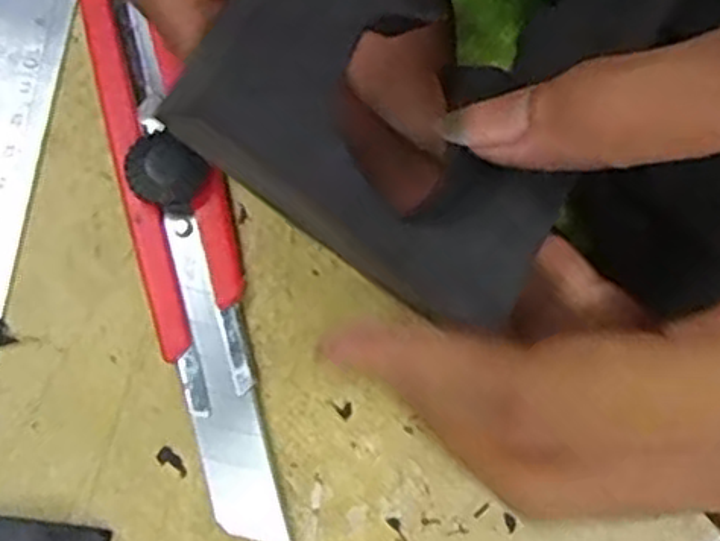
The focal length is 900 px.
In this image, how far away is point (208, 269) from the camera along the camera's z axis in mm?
260

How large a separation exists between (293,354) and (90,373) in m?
0.06

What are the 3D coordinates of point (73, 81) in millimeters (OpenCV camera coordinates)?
(-86, -57, 280)

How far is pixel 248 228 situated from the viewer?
0.882 feet

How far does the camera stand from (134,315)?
268 millimetres

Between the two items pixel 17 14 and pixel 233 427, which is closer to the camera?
pixel 233 427

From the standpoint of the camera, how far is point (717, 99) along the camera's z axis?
0.15 metres

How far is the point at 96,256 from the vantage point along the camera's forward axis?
0.895 ft

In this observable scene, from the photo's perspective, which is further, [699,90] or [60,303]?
[60,303]

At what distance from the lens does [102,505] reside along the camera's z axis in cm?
26.1

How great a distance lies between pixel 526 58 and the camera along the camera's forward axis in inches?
8.38

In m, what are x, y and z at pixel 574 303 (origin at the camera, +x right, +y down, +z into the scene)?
(0.052, 0.008, 0.217)

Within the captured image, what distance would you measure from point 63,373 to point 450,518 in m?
0.12

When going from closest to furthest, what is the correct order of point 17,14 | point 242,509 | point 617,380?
point 617,380, point 242,509, point 17,14

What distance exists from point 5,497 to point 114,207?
8.6 centimetres

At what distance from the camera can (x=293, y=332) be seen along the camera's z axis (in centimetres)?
26.4

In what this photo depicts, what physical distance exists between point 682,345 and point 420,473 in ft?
0.40

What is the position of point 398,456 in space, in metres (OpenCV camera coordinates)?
(0.011, 0.052, 0.256)

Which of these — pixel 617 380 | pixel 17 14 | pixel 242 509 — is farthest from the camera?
pixel 17 14

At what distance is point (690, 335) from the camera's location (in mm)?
149

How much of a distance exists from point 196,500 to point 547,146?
149 mm

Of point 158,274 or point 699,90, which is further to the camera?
point 158,274
